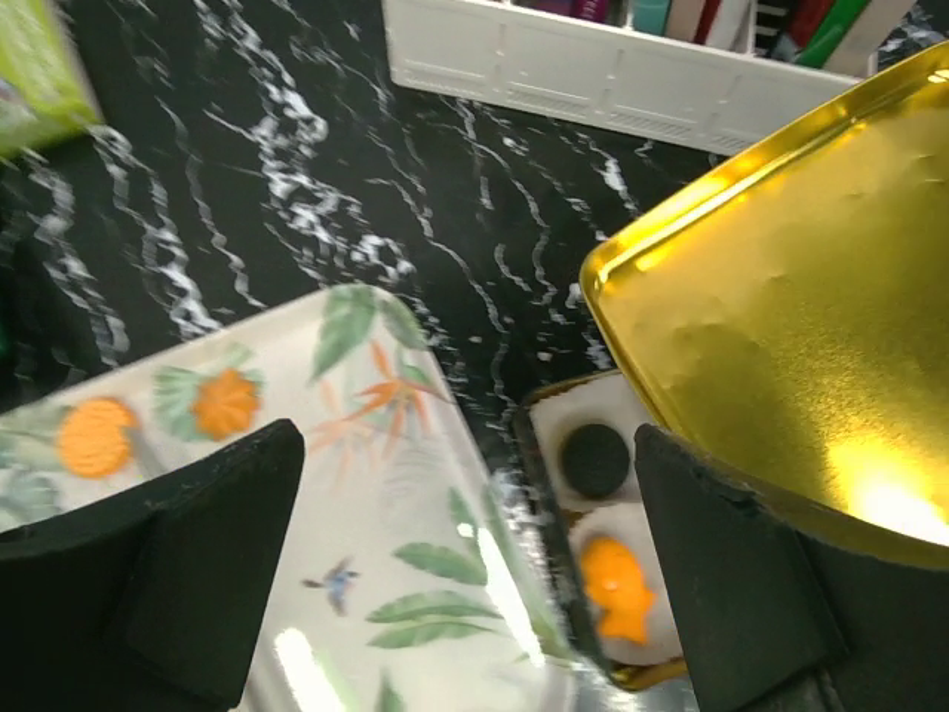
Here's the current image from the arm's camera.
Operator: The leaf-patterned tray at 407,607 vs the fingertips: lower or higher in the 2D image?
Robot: lower
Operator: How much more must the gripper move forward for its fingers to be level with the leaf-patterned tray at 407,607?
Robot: 2.9 centimeters
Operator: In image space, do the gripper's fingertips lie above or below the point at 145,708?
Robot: above
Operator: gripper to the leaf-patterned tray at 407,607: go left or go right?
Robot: left
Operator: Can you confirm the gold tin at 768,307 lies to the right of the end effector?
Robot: yes
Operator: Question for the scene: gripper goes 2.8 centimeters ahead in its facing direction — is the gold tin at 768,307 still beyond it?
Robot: yes
